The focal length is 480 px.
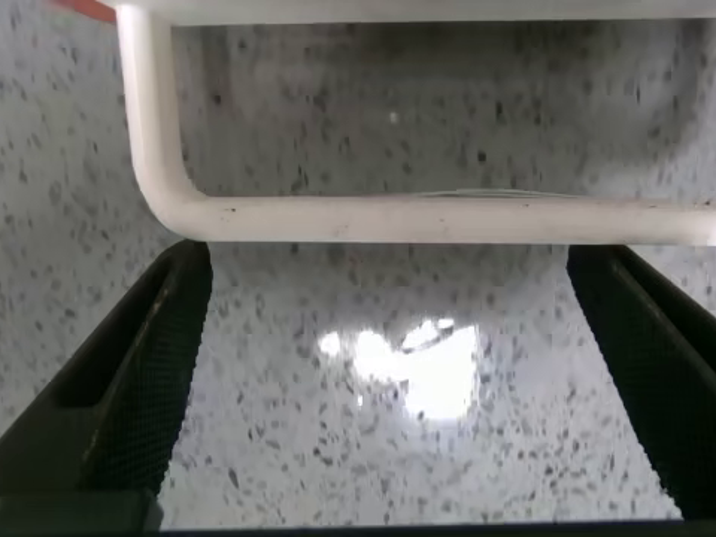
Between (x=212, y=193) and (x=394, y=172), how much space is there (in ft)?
0.18

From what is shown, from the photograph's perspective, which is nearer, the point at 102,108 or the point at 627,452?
the point at 102,108

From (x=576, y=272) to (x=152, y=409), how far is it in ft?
0.32

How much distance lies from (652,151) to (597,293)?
0.06 metres

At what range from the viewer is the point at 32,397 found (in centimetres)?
16.8

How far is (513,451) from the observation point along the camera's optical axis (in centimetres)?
16.6

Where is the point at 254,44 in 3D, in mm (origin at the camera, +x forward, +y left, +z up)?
(138, 30, 65)

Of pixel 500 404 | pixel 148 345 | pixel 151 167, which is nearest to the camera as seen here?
pixel 148 345

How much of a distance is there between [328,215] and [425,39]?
0.216 feet

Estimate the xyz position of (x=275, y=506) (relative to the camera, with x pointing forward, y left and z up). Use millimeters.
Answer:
(174, 30, -86)

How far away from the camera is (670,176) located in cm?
14.3

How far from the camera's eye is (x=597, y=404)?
0.527ft

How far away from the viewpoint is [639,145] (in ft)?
0.46

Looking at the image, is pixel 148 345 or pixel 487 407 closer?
pixel 148 345

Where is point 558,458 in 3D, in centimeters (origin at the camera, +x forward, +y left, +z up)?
(16.6, -6.9, -6.5)

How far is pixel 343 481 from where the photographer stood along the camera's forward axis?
171mm

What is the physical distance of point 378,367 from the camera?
160mm

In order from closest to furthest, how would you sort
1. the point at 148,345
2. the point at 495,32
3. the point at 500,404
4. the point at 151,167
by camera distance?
1. the point at 148,345
2. the point at 151,167
3. the point at 495,32
4. the point at 500,404

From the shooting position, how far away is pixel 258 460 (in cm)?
17.0

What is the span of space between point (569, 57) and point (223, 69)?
9.9 cm

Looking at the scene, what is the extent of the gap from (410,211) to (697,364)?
0.06 metres

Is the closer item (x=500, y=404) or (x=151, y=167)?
(x=151, y=167)

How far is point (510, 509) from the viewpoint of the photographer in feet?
0.56
